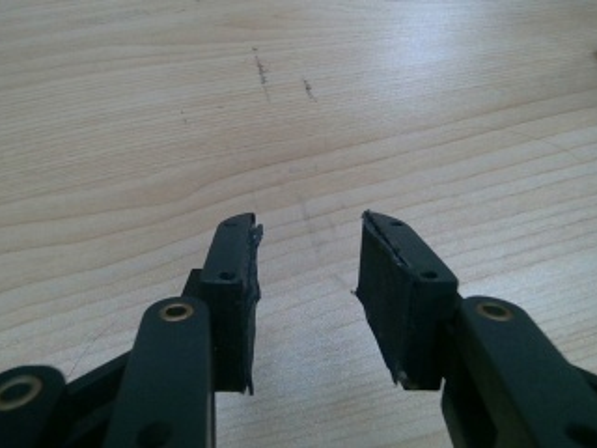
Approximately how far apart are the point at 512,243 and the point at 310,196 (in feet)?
0.27

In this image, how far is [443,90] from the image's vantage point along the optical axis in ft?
0.68

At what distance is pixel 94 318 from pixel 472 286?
14.1 centimetres

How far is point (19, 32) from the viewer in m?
0.22

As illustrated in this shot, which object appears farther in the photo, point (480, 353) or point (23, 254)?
point (23, 254)

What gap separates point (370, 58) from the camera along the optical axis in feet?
0.71

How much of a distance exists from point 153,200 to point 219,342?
0.355ft

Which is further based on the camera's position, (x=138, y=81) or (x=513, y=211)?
(x=138, y=81)

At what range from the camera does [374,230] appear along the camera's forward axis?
9.7 cm

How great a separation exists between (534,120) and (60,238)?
21.9 cm

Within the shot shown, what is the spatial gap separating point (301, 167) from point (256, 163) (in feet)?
0.07

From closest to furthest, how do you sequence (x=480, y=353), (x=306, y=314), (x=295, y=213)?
(x=480, y=353), (x=306, y=314), (x=295, y=213)

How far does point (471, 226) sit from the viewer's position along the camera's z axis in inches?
6.65

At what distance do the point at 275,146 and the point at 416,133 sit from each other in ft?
0.22

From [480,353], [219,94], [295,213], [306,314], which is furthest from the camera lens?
[219,94]

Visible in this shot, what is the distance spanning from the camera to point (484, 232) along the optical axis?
0.17m

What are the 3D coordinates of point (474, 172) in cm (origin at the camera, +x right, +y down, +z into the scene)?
(7.6, -2.2, 18.3)

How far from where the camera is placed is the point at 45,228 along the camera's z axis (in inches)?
6.32

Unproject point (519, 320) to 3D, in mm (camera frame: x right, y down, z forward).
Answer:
(37, 16, 70)

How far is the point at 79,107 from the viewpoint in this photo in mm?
194

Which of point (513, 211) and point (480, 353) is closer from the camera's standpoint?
point (480, 353)

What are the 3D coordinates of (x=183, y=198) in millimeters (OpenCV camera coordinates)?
(-49, -11, 171)

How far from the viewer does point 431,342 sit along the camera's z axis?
0.259 feet
